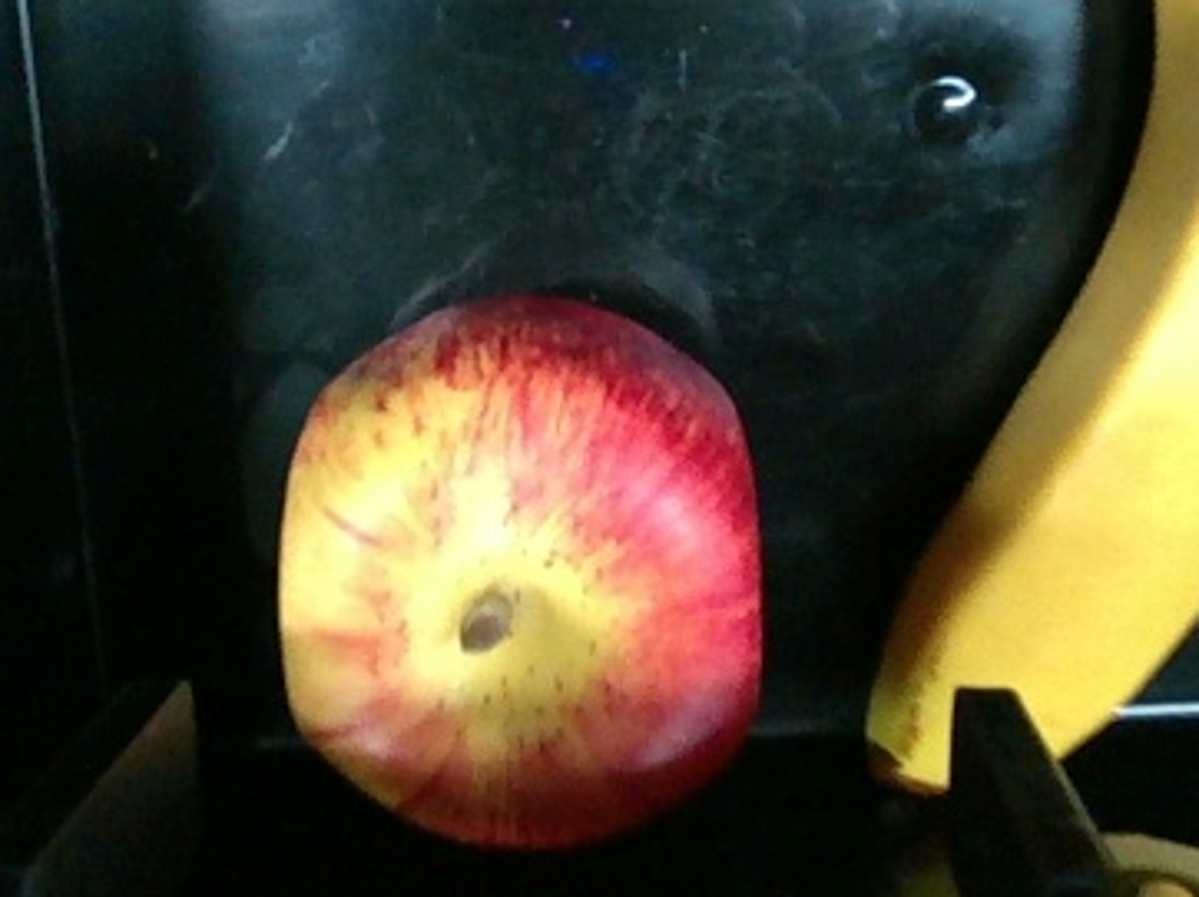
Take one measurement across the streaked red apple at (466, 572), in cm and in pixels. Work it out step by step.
Actual size ≈ 5.8 cm
Edge pixels: (279, 572), (760, 572)
Size in pixels = 760 - 279 = 481 px
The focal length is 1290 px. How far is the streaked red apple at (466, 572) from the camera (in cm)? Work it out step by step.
Distance from the camera = focal length · actual size / size in pixels = 1290 · 5.8 / 481 = 15.6 cm
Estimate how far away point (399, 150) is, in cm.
21.0
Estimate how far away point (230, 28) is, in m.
0.206
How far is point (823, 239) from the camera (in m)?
0.212
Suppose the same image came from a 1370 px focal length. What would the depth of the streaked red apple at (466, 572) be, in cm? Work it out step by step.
Distance from the camera = focal length · actual size / size in pixels = 1370 · 5.8 / 481 = 16.5 cm
